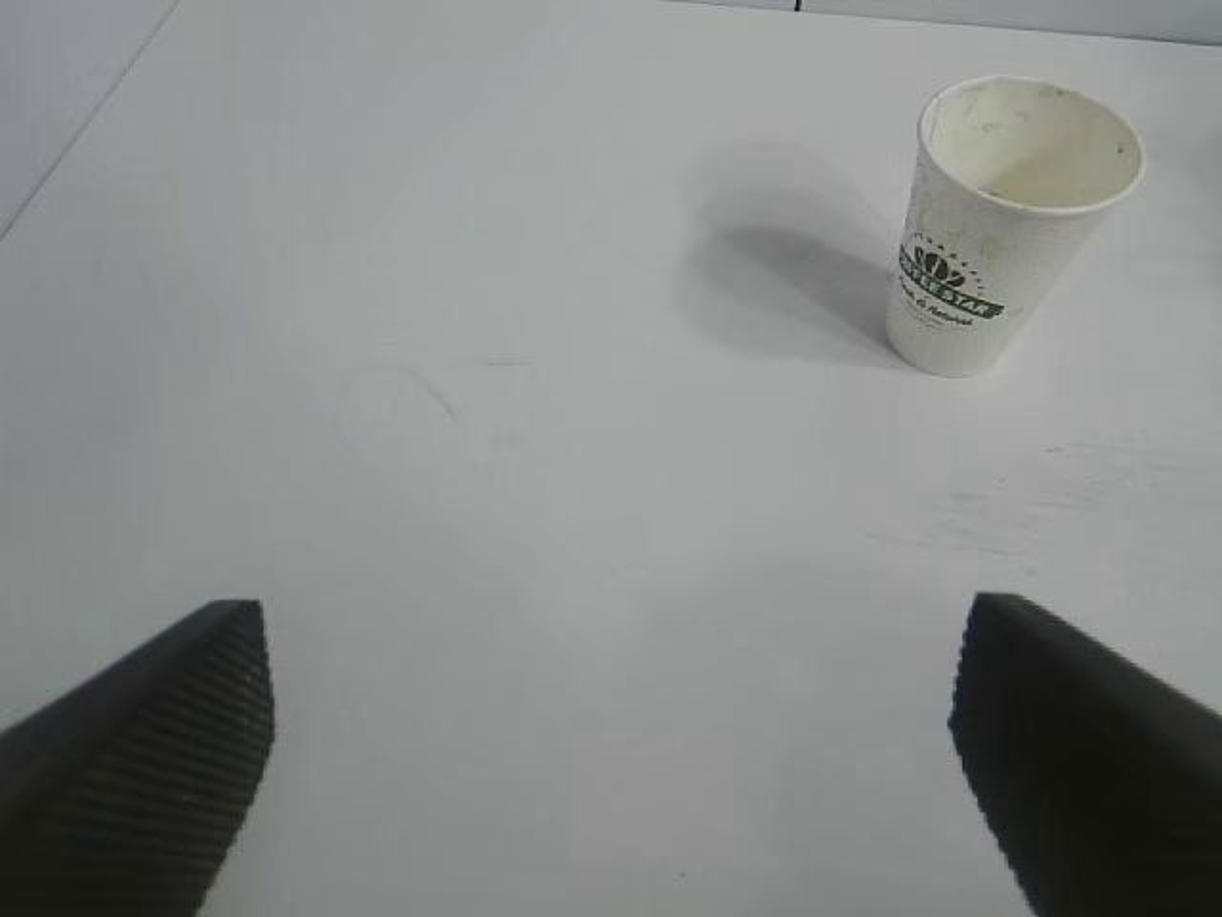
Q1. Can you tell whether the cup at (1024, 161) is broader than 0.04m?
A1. Yep.

